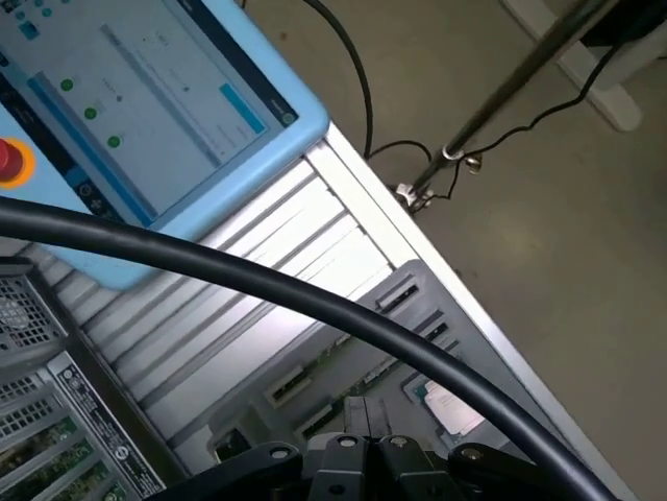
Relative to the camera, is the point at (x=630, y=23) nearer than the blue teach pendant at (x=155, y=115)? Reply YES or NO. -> NO.
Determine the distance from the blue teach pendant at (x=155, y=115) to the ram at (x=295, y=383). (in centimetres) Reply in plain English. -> As the crow flies, the blue teach pendant at (x=155, y=115) to the ram at (x=295, y=383) is 22.8 cm.
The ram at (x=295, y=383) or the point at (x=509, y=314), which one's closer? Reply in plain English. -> Out of the point at (x=509, y=314) and the ram at (x=295, y=383), closest to the camera is the ram at (x=295, y=383).
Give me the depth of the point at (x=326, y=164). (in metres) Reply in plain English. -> Along the camera's viewing axis, the point at (x=326, y=164) is 0.343 m out.
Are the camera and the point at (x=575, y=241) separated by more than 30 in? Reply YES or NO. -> YES.
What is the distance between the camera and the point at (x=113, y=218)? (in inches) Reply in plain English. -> The distance from the camera to the point at (x=113, y=218) is 11.8 in.
